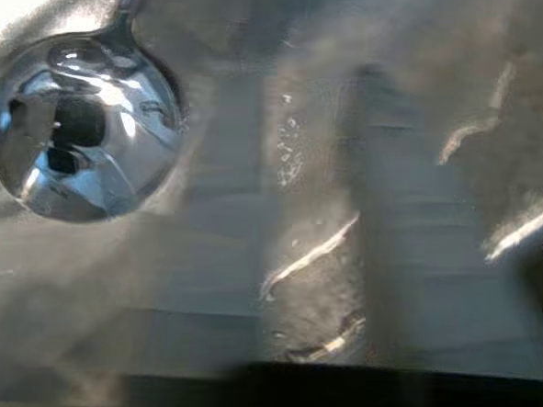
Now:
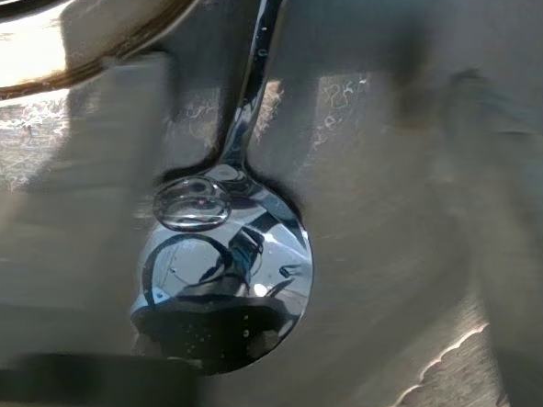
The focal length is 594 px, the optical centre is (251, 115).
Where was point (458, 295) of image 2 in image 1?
[311, 210]
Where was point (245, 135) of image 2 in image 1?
[137, 13]
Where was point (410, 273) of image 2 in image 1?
[269, 179]
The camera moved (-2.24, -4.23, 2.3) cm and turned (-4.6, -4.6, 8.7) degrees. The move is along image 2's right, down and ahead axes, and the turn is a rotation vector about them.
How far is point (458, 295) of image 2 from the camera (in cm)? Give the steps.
Same point in image 1: (311, 210)
Lens distortion: small
With the camera's turn undone = (311, 210) rotated by (4.6, 4.6, -8.7) degrees = (369, 149)
Shift in y = 149 - 295 = -146 px
Pixels from centre = 149 - 115 = 34 px
Depth = (focal length * move down - pixels from centre * move ahead) / shift = (594 * (-4.23) - 34 * 2.3) / (-146) = (-2512.62 - 78.2) / (-146) = -2590.82 / (-146) = 17.7 cm
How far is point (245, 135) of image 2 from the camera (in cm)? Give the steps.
Same point in image 1: (137, 13)
Lens distortion: small
With the camera's turn undone = (137, 13) rotated by (4.6, 4.6, -8.7) degrees = (167, -20)
Shift in y = -20 - 135 = -155 px
Pixels from centre = -20 - 115 = -135 px
Depth = (focal length * move down - pixels from centre * move ahead) / shift = (594 * (-4.23) - (-135) * 2.3) / (-155) = (-2512.62 - (-310.5)) / (-155) = -2202.12 / (-155) = 14.2 cm
